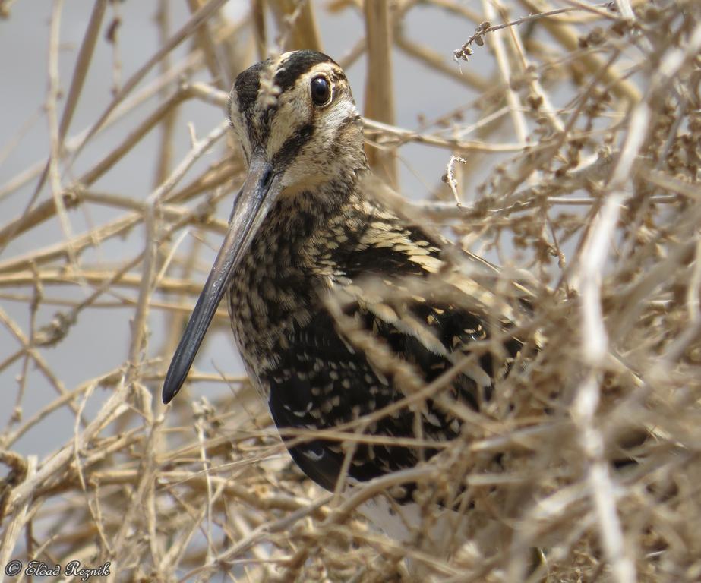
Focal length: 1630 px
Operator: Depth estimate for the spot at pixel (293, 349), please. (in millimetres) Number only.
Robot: 400
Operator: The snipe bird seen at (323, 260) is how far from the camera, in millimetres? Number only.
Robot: 413
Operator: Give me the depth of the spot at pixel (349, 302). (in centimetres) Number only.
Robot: 38.7
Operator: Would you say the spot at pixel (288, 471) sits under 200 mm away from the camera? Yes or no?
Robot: no
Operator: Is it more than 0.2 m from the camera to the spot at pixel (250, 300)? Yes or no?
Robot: yes
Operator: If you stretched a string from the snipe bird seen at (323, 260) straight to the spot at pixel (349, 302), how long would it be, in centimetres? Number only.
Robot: 2.8
